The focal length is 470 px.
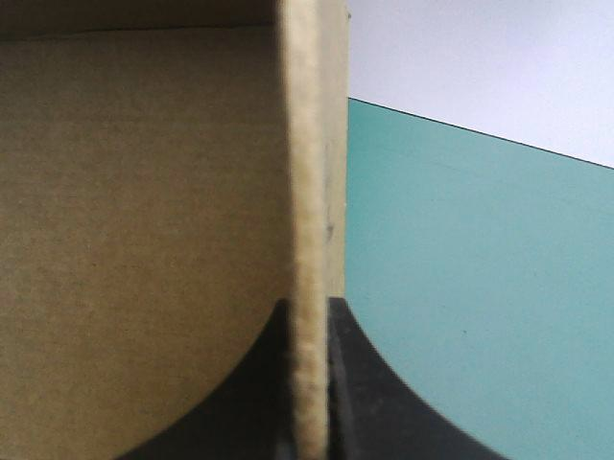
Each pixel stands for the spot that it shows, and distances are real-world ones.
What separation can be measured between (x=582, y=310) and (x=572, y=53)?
1.001ft

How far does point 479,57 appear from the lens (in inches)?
21.96

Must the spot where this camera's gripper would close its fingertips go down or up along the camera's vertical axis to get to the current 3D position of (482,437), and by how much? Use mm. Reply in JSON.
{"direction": "down", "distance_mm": 151}

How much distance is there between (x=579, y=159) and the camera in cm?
49.2

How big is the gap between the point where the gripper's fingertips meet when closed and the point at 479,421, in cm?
33.0

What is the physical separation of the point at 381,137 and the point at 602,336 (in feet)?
0.910

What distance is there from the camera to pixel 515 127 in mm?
513

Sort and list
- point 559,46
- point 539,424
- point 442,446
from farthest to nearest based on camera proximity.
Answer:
point 559,46 → point 539,424 → point 442,446

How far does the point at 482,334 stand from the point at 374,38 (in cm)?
36.7

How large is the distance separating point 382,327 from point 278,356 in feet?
1.166

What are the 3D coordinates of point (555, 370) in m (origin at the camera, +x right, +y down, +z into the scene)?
(0.209, 0.136, 0.399)

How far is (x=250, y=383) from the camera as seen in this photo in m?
0.080

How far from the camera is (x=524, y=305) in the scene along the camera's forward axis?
0.426 m

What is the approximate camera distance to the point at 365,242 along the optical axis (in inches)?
18.34

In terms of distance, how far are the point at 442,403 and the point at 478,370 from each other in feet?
0.138

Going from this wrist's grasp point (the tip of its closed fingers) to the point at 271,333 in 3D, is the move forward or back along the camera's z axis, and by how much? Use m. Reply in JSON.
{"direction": "back", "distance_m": 0.024}

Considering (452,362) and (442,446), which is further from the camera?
(452,362)

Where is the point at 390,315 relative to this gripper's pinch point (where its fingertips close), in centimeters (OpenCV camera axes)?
(7.6, 6.6, 30.9)

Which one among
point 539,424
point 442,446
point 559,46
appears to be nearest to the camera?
point 442,446

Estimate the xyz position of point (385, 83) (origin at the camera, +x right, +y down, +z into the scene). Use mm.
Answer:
(92, -144, 553)

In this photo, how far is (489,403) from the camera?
15.42 inches

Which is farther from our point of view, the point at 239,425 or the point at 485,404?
the point at 485,404

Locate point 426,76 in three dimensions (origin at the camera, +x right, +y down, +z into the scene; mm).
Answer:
(140, -153, 553)

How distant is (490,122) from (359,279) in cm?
23.2

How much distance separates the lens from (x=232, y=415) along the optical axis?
7.0 cm

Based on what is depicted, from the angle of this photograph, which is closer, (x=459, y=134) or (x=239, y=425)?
(x=239, y=425)

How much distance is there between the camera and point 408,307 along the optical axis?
1.423 ft
